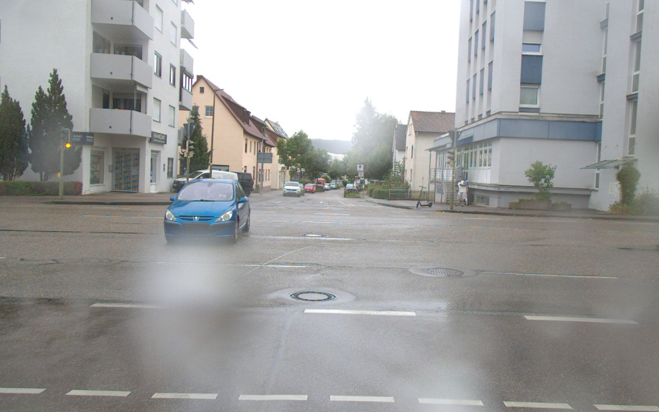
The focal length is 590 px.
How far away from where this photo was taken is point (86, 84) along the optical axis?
3068 centimetres

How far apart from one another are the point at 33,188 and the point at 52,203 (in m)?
3.08

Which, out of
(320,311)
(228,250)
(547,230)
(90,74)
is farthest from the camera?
(90,74)

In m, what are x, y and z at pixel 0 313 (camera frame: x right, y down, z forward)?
(-4.26, 1.33, 7.74)

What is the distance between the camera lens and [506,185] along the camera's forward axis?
32.7 m

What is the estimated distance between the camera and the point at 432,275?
10947mm

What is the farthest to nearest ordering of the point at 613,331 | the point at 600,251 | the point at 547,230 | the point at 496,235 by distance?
the point at 547,230, the point at 496,235, the point at 600,251, the point at 613,331

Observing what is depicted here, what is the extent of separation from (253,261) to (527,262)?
581cm

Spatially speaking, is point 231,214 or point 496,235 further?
point 496,235

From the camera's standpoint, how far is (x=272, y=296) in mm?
8888

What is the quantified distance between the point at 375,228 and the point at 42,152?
1780 cm

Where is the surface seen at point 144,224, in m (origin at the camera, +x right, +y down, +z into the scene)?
(-5.87, 0.55, 18.87)

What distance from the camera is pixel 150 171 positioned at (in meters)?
36.3

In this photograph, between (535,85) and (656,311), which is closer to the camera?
(656,311)

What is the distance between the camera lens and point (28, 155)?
92.1 feet

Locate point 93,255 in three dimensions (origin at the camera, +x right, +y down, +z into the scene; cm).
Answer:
(-495, 98, 1244)

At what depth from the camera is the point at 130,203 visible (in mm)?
27789

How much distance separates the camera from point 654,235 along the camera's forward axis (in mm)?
18667

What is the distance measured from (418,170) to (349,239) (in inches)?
2171

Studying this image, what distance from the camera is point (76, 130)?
101 feet

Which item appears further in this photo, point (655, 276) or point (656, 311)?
point (655, 276)

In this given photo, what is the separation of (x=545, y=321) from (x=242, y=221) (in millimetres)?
9303

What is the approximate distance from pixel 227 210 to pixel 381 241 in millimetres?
4055
